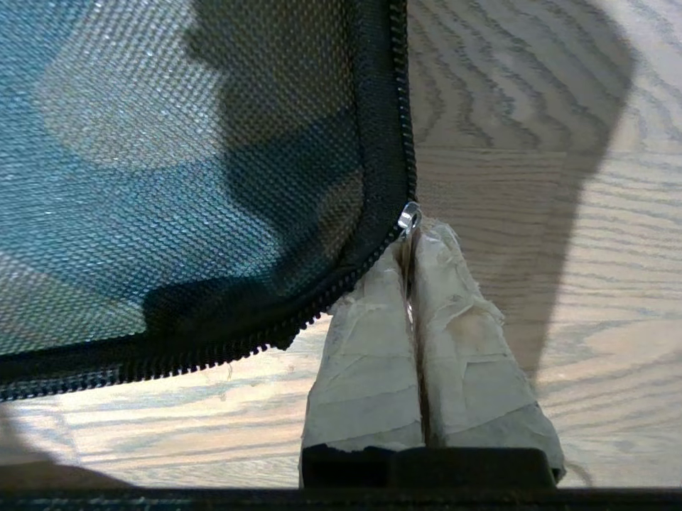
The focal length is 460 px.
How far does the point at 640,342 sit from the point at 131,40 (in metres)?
0.404

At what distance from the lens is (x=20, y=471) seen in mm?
334

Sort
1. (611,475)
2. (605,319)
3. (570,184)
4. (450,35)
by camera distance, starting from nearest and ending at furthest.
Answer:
(450,35) < (570,184) < (605,319) < (611,475)

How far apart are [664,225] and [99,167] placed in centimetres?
34.6

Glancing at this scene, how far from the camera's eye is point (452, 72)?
0.802ft

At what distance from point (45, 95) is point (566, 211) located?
29.2 centimetres

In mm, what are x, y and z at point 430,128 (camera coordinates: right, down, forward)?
(51, -71, 256)

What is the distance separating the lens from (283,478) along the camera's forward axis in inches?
15.13

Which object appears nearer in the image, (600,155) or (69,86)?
(69,86)

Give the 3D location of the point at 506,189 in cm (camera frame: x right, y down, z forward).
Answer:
(10.4, -4.1, 28.1)

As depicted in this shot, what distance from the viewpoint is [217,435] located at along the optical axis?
348 millimetres

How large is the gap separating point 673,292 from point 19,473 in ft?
1.641

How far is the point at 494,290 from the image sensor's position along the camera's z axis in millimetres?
319

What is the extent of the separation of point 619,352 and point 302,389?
25.9 centimetres

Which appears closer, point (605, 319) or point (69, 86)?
point (69, 86)

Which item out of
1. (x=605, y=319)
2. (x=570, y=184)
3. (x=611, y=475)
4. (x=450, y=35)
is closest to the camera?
(x=450, y=35)

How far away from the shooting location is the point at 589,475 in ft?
1.459

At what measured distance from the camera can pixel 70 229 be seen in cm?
20.4

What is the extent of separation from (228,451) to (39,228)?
0.231m

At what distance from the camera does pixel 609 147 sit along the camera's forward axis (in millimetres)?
275

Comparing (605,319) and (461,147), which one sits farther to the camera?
(605,319)

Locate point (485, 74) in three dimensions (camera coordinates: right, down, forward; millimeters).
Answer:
(80, -100, 247)

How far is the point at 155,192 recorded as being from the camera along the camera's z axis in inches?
8.15
